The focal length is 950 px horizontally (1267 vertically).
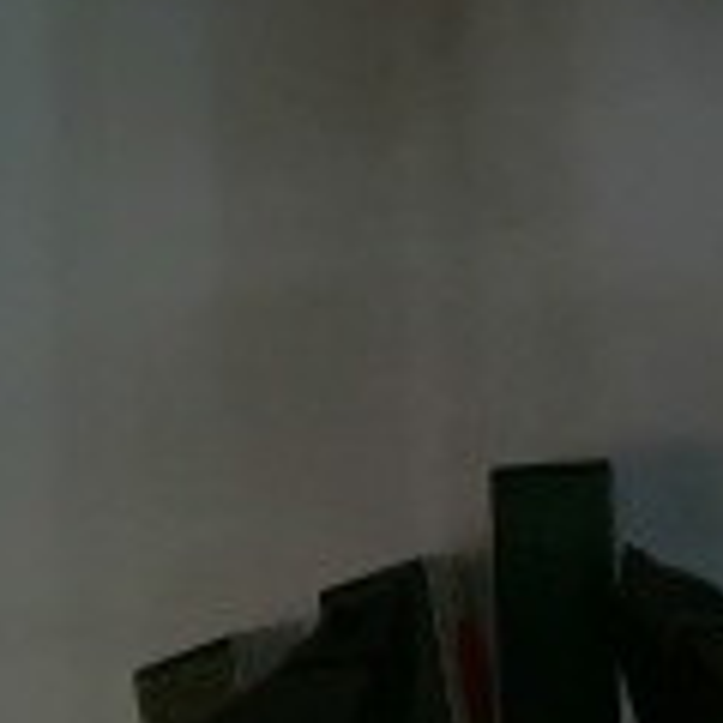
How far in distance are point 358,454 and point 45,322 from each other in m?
0.077

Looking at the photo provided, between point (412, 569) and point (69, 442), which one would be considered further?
point (69, 442)

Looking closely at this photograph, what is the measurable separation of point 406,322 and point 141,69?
0.248ft

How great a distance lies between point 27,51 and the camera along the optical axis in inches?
9.12

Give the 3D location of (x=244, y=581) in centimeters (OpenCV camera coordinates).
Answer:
(-2.5, 3.5, 20.3)

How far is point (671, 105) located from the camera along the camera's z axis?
189 mm

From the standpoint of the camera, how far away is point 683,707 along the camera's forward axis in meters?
0.109

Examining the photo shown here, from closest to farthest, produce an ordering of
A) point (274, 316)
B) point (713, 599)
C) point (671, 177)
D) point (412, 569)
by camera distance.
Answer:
point (713, 599)
point (412, 569)
point (671, 177)
point (274, 316)

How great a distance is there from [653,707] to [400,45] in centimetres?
12.3

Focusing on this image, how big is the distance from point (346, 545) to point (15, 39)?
4.65 inches

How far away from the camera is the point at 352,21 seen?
210mm

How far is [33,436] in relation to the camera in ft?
0.724

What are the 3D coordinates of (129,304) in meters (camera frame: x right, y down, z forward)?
(-0.051, -0.009, 0.218)

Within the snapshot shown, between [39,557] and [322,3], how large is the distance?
111 mm

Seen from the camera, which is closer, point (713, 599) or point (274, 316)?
point (713, 599)

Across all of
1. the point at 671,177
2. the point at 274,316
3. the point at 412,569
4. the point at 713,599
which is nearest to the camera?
the point at 713,599

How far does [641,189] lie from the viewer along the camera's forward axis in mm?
189

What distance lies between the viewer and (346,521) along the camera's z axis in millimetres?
198

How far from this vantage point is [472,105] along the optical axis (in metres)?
0.200

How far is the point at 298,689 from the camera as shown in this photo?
0.345ft

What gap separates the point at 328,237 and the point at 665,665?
0.372 feet

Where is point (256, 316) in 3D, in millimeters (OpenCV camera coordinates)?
(-22, -7, 209)

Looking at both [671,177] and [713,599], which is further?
[671,177]
